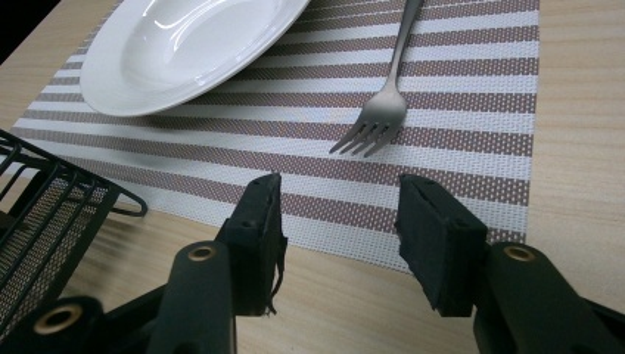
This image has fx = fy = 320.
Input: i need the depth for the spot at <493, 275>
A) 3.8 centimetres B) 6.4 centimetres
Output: B
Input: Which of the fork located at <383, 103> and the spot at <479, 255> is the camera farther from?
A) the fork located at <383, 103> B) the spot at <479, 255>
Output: A
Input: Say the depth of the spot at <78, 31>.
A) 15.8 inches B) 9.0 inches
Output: A
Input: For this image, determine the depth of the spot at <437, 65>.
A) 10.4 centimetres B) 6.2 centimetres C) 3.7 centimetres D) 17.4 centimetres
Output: D
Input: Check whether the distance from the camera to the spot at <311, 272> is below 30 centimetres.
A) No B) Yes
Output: B
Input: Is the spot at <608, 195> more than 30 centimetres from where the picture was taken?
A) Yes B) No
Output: B
